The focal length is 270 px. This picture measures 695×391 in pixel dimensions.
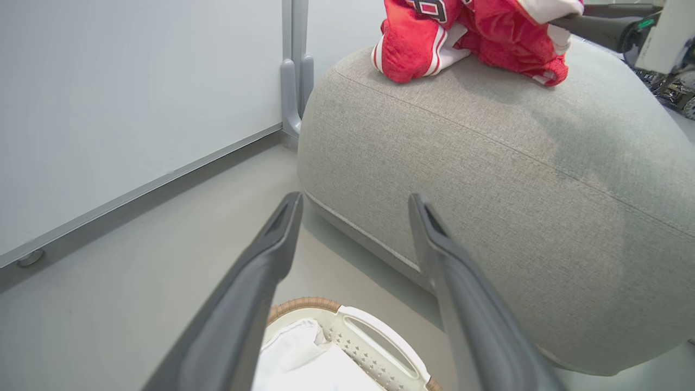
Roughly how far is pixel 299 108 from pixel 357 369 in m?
0.623

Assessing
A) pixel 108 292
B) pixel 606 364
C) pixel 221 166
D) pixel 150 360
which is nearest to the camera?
pixel 606 364

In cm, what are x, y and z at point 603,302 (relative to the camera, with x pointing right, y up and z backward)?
(26.4, -12.1, -25.9)

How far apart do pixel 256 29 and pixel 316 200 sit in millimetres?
366

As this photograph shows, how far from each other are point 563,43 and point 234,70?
1.757ft

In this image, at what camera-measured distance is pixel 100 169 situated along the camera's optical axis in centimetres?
40.4

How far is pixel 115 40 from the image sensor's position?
0.343 m

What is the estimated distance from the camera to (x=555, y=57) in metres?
0.319

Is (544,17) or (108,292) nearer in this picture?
(544,17)

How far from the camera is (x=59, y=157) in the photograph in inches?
13.80

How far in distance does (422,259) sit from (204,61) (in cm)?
53.2

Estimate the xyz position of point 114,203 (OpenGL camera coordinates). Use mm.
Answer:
(-415, -31, -446)

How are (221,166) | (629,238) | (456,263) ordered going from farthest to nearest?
(221,166)
(629,238)
(456,263)

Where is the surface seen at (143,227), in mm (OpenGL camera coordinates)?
(-398, -81, -495)

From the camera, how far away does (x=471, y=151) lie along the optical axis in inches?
11.33

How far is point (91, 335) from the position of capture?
0.354 metres

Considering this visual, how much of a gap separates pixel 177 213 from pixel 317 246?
0.297 metres

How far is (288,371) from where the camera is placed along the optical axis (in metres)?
0.316

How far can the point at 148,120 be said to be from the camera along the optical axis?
431 mm

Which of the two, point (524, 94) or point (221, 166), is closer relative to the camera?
point (524, 94)

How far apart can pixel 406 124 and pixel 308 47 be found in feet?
1.533

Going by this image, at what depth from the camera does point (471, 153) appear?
11.32 inches
